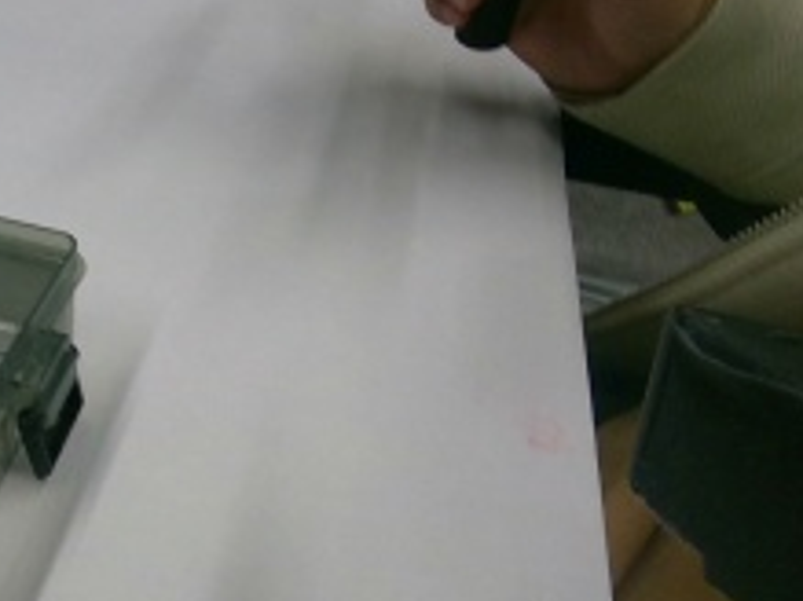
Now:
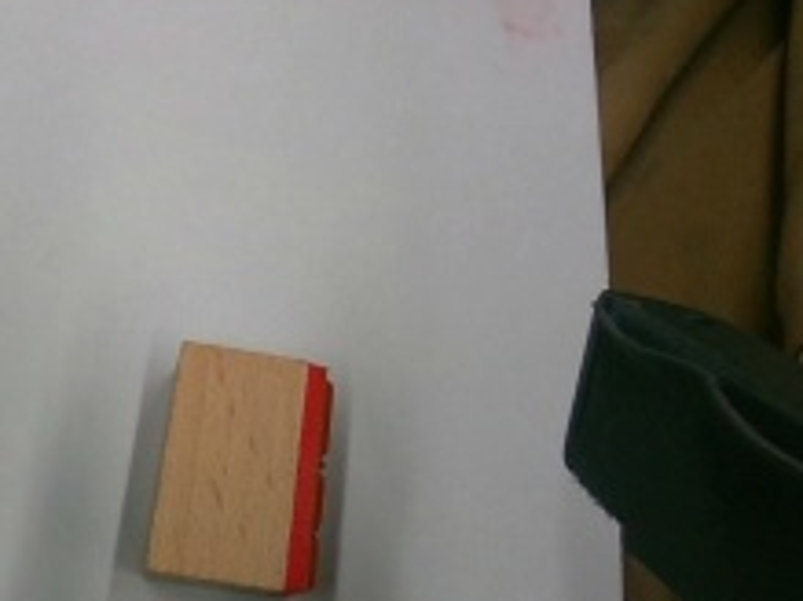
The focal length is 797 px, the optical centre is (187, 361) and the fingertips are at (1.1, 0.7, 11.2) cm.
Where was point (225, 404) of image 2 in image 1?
out of view
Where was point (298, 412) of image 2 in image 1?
out of view
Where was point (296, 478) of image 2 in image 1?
out of view
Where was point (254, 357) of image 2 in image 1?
out of view
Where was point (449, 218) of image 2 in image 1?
[486, 570]
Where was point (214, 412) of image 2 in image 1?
out of view
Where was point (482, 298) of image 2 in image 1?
out of view
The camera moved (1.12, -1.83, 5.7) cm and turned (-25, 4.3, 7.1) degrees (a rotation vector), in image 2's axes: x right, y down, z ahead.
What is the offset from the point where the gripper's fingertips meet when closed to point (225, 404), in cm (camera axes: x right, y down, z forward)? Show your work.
Same point in image 1: out of view, so can't triangulate
Depth by eye ≈ 11.9 cm
Right of the camera = (x − centre x) × depth / focal length = (225 − 187) × 11.9 / 797 = 0.6 cm
Down from the camera = (y − centre y) × depth / focal length = (404 − 361) × 11.9 / 797 = 0.6 cm
Offset = (right, down, depth) − fingertips = (0.6, 0.6, 11.9) − (1.1, 0.7, 11.2) = (-0.5, -0.1, 0.7) cm
If I closed now, would that point be between the fingertips? maybe
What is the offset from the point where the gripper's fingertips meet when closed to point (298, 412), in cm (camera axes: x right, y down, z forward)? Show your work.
Same point in image 1: out of view, so can't triangulate
Depth by eye ≈ 11.9 cm
Right of the camera = (x − centre x) × depth / focal length = (298 − 187) × 11.9 / 797 = 1.7 cm
Down from the camera = (y − centre y) × depth / focal length = (412 − 361) × 11.9 / 797 = 0.8 cm
Offset = (right, down, depth) − fingertips = (1.7, 0.8, 11.9) − (1.1, 0.7, 11.2) = (0.6, 0.1, 0.7) cm
If I closed now, would that point be between the fingertips? maybe
